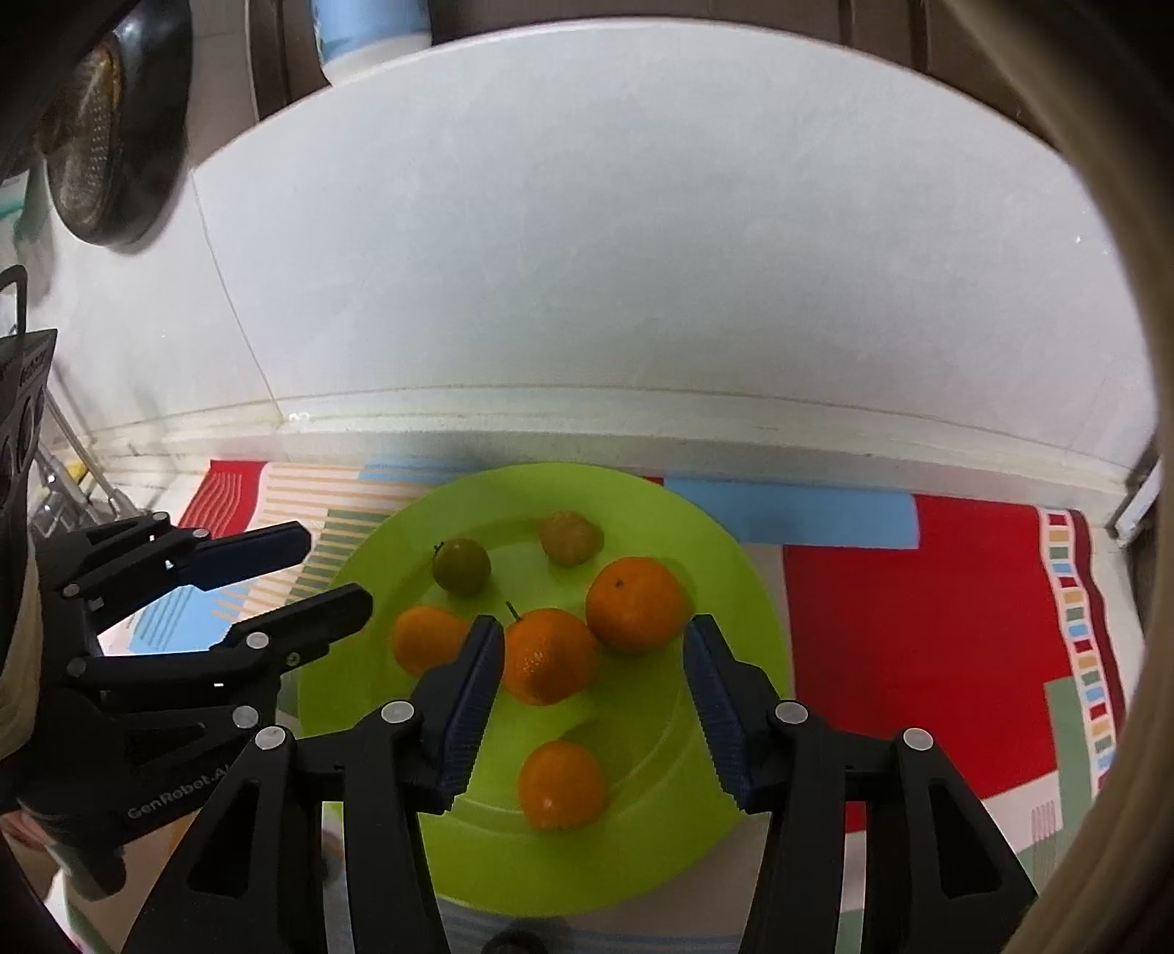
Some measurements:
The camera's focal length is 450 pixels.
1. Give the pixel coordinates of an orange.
425,638
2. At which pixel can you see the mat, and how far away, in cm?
916,624, 18 centimeters
